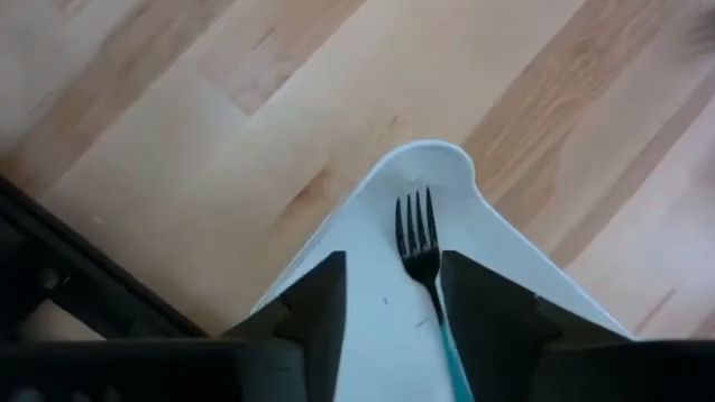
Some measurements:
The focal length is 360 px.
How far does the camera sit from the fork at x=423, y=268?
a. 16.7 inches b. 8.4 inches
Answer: b
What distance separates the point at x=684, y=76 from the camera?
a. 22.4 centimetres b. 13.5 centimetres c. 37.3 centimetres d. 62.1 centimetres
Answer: a
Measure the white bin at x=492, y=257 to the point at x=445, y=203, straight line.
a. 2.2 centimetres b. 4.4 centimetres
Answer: b
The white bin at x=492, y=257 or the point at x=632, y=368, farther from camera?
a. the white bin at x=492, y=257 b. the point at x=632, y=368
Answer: a
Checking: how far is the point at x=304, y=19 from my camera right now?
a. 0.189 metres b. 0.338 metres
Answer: a
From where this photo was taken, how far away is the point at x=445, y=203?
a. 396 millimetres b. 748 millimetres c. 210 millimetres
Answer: c
